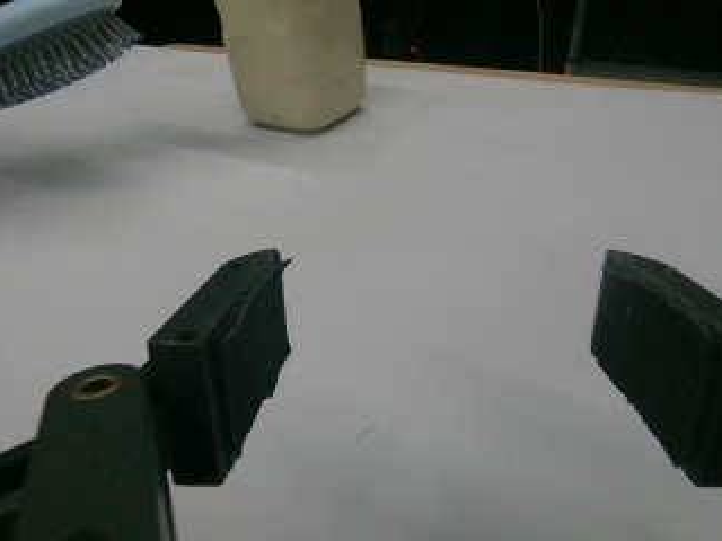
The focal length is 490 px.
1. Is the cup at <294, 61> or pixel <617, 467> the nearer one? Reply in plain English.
Of pixel <617, 467> and the cup at <294, 61>, the one nearer the lens is pixel <617, 467>.
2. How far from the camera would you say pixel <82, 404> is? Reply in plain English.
From the lens, pixel <82, 404> is about 6.5 cm away.
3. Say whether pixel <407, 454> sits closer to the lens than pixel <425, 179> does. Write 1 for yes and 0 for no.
1
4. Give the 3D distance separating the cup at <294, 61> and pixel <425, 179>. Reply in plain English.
The distance of the cup at <294, 61> from pixel <425, 179> is about 12.2 cm.
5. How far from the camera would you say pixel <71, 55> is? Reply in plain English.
Along the camera's viewing axis, pixel <71, 55> is 29.3 cm out.
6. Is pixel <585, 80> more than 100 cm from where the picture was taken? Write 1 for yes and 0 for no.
0
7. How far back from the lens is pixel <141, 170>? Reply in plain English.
The depth of pixel <141, 170> is 33.7 cm.
